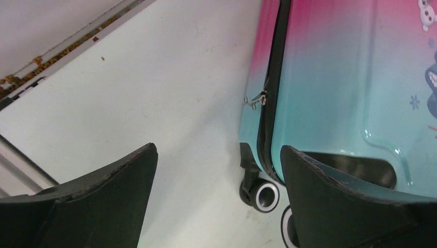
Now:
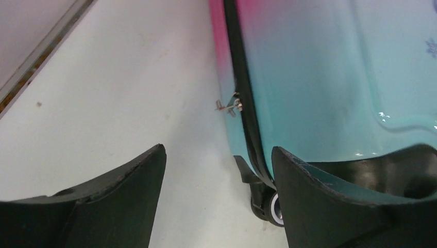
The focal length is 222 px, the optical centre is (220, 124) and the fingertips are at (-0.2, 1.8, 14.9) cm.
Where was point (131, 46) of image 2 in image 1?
[185, 34]
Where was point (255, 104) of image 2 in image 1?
[277, 101]
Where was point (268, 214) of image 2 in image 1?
[253, 199]
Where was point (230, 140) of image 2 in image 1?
[240, 129]
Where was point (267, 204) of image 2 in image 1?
[254, 191]
